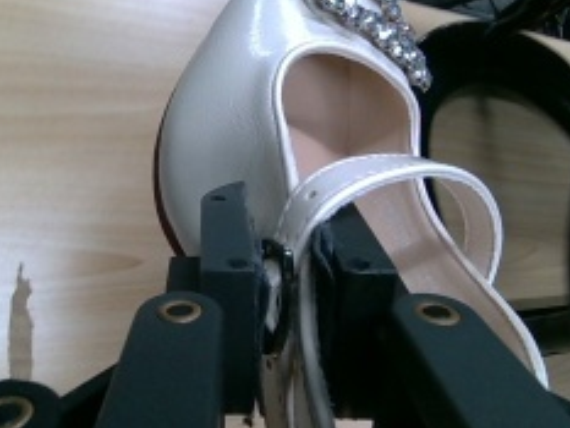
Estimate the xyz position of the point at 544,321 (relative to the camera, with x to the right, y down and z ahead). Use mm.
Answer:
(152, 64, 333)

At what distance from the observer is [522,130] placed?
41.8 cm

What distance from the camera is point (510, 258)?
0.36 metres

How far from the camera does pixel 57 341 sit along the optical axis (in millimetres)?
211

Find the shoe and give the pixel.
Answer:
(240, 113)

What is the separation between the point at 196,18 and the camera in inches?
11.98

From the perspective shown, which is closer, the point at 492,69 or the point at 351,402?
the point at 351,402

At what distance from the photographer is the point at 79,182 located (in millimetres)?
238

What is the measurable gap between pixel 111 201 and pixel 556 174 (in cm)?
33.4

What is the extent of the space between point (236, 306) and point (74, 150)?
19.1 cm

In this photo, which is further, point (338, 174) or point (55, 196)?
point (55, 196)

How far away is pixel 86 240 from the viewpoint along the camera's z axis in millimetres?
231

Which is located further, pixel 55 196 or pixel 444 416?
pixel 55 196

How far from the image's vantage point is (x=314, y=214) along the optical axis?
0.10 m

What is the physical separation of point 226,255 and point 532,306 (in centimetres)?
32.5

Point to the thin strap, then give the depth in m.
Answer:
(297, 245), 0.093 m

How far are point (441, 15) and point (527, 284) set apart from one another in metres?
0.20

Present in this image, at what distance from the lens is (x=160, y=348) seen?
0.06 m

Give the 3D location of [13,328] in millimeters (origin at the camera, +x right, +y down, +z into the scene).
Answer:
(-110, 47, 204)
